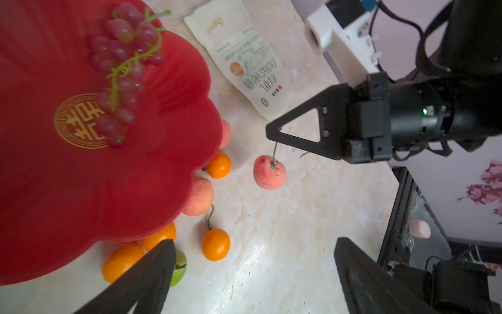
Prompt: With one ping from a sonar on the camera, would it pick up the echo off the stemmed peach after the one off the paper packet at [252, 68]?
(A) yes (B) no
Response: (B)

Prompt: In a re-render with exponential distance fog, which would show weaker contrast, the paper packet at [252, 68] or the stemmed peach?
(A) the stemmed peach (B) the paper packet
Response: (B)

